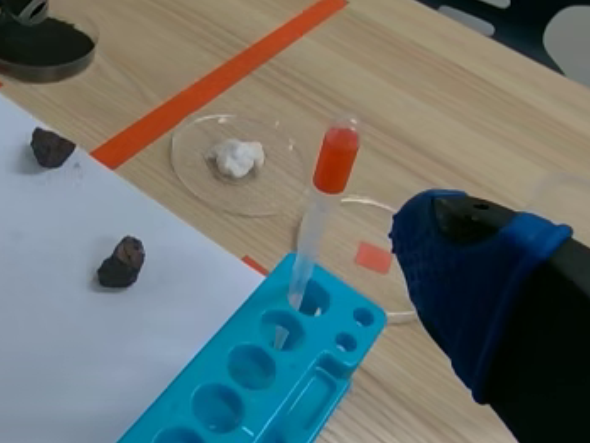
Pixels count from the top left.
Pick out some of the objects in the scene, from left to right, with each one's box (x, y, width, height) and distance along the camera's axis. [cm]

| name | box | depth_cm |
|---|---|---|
| dark rock | [30, 127, 46, 42] | 38.9 |
| dark rock | [96, 237, 49, 52] | 33.9 |
| clear petri dish | [171, 115, 137, 101] | 42.8 |
| white cotton ball | [208, 139, 57, 40] | 41.8 |
| test tube | [274, 117, 86, 231] | 21.2 |
| clear petri dish | [318, 194, 98, 131] | 40.5 |

